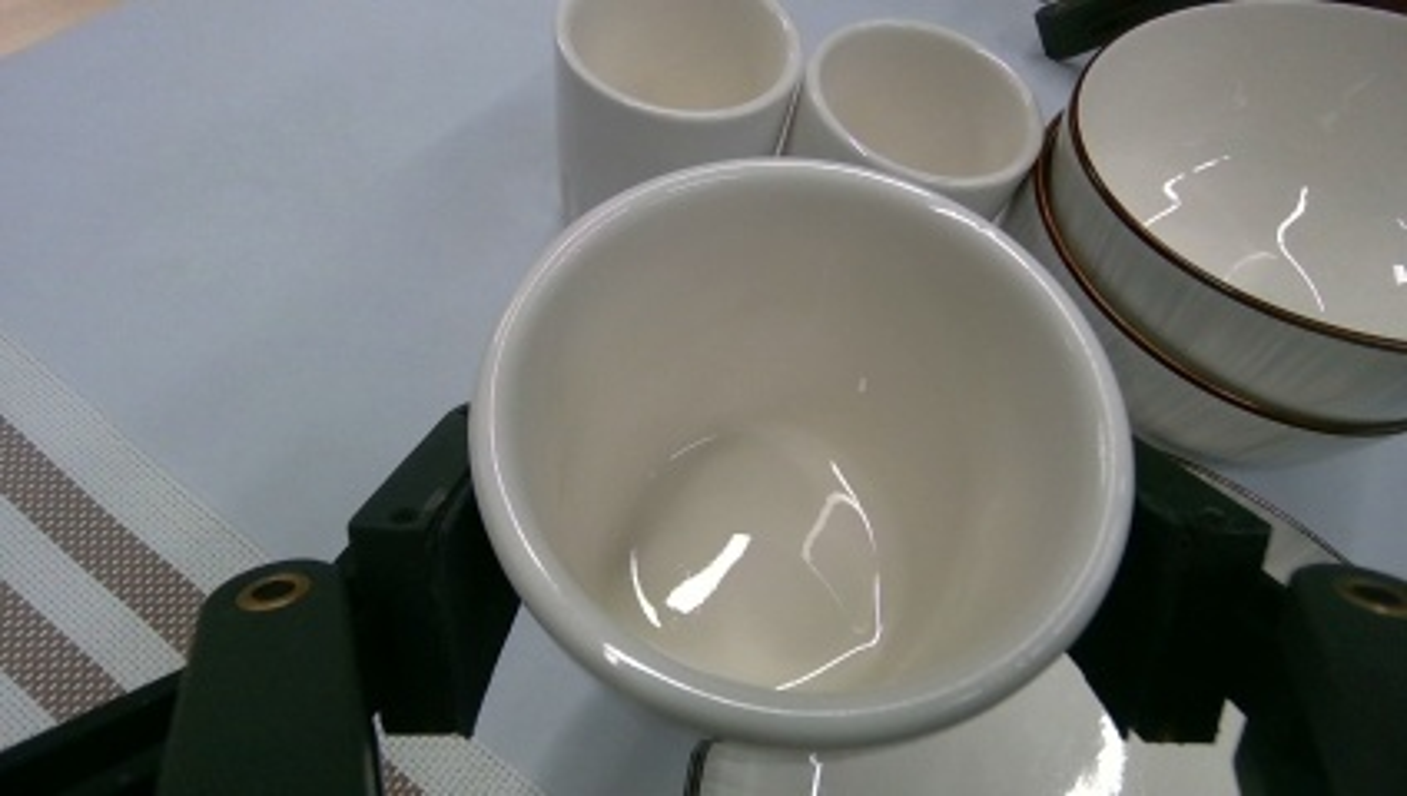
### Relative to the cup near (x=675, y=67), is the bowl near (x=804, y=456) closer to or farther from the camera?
Closer

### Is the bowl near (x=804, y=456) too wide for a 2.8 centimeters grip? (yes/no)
Yes

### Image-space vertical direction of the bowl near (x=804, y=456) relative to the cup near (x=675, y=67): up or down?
Down

